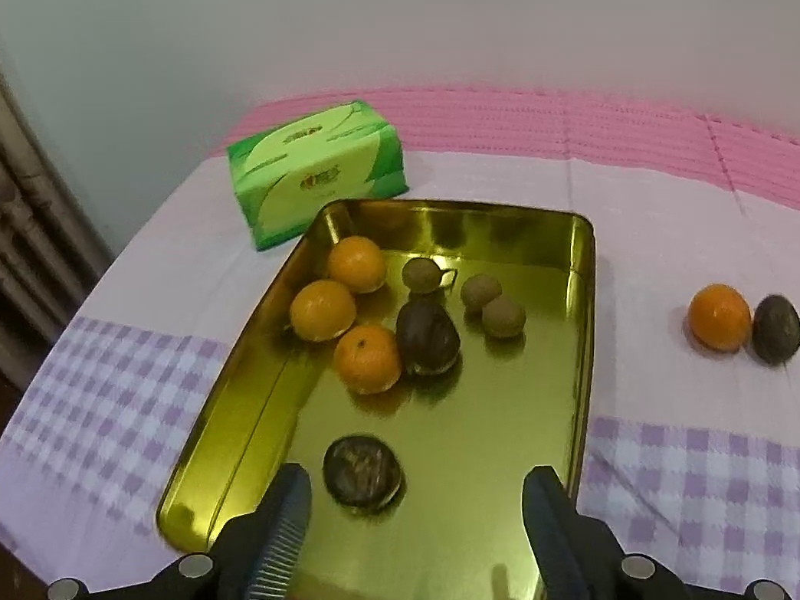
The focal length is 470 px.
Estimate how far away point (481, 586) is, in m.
0.197
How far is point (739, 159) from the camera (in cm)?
35.4
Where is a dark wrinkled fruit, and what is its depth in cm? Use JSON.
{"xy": [776, 321], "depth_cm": 21.8}
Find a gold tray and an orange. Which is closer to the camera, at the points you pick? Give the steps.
Gold tray: pixel (440, 567), depth ≈ 20.5 cm
Orange: pixel (367, 355), depth ≈ 24.8 cm
Comparison: 20.5 < 24.8
Closer: gold tray
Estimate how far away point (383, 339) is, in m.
0.253
